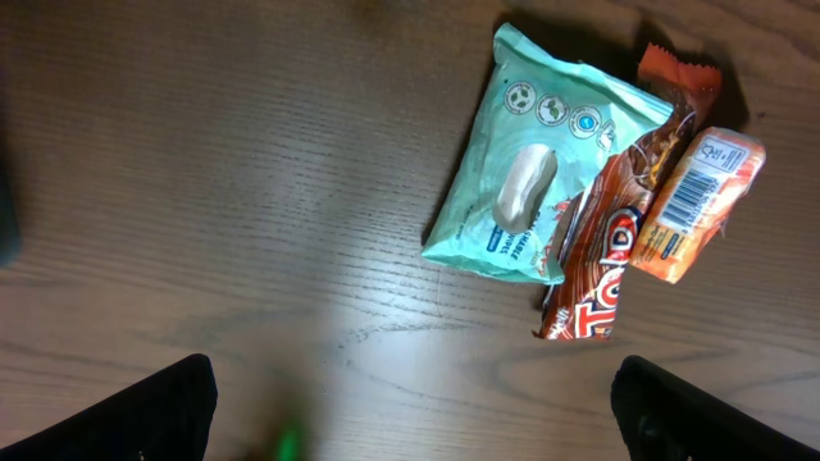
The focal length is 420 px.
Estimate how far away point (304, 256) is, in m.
0.251
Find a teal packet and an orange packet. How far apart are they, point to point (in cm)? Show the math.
Teal packet: at (561, 117), depth ≈ 17.9 cm
Orange packet: at (724, 158), depth ≈ 19.8 cm
Difference across the image ≈ 8.7 cm
Depth difference = 19.8 − 17.9 = 1.9 cm
Distance = √(difference across the image² + depth difference²) = √(8.7² + 1.9²) = 8.9 cm
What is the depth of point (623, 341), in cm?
29.3
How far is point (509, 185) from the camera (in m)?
0.196
